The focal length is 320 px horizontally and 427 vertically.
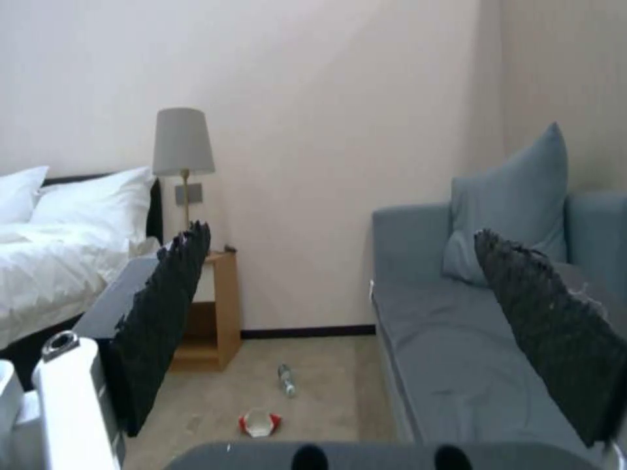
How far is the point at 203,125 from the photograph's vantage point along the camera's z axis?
5.629 ft

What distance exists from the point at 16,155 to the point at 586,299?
2.854 meters

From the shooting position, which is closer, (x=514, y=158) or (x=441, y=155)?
(x=514, y=158)

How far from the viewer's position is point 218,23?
191.2 centimetres

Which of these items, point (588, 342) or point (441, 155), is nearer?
point (588, 342)

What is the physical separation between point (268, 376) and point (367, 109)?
1247 millimetres

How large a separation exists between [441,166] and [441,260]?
441 mm

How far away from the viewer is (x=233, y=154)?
6.466ft

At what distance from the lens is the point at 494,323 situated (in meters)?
0.940

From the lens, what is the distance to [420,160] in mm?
1867

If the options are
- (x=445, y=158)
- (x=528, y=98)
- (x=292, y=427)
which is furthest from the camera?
(x=445, y=158)

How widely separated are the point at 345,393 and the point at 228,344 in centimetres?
69.9

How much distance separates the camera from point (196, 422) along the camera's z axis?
124.0 cm

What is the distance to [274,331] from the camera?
1.997 metres

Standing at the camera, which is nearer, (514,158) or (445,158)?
(514,158)

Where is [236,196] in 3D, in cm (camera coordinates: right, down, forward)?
(-47.3, -17.5, 198.3)

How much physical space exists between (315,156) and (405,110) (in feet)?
1.853

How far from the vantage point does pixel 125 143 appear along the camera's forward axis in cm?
202.1

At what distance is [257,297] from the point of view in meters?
1.988

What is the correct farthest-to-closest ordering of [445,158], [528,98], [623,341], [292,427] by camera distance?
[445,158], [528,98], [292,427], [623,341]

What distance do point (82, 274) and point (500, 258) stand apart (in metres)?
1.545

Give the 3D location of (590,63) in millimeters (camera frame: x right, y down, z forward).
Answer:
(1035, -477, 1186)

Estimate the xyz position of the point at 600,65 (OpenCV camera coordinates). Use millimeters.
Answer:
(1033, -453, 1142)
